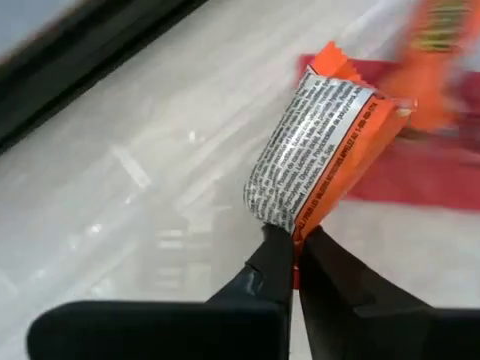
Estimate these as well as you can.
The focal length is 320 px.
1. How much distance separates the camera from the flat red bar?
It's 5.1 inches away.
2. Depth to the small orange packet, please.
About 3.7 inches from the camera.
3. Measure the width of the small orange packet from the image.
It's about 1.2 inches across.
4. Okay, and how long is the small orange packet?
around 2.0 inches
